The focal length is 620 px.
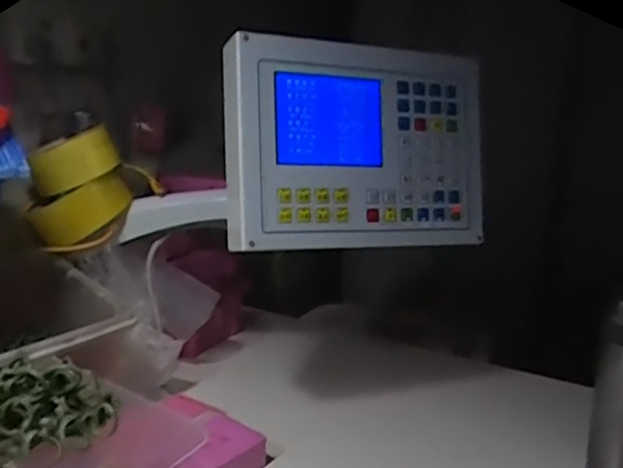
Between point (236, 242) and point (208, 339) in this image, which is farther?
point (208, 339)

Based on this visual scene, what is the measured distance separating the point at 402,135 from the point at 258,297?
17.01 inches

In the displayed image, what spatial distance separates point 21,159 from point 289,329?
1.570ft

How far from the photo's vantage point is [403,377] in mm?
756

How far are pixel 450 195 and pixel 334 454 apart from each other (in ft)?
1.041

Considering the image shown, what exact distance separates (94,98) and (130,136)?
0.086 metres

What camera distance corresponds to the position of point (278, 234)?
0.522 meters

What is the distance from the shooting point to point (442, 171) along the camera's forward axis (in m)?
0.574

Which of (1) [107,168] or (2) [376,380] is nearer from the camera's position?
(1) [107,168]

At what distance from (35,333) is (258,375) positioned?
257mm

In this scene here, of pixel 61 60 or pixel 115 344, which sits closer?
pixel 115 344

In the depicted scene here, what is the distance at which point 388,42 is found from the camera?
129.8 cm

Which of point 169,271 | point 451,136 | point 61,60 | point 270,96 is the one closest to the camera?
point 270,96

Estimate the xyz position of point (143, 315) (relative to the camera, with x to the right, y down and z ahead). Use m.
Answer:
(-0.183, 0.088, 0.677)

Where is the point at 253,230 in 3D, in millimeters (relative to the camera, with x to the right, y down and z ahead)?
(-48, -3, 514)

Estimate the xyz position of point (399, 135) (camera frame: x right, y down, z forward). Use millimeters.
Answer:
(78, -88, 557)

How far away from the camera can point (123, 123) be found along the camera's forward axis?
1.072 m

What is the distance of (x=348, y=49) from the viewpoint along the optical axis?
0.571 m

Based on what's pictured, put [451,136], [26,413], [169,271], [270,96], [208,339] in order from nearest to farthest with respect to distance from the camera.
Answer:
[26,413] < [270,96] < [451,136] < [169,271] < [208,339]

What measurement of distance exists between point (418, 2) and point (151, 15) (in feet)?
1.528

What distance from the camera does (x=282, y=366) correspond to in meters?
0.778

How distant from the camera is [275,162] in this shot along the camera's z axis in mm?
523

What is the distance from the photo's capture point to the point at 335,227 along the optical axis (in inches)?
21.27
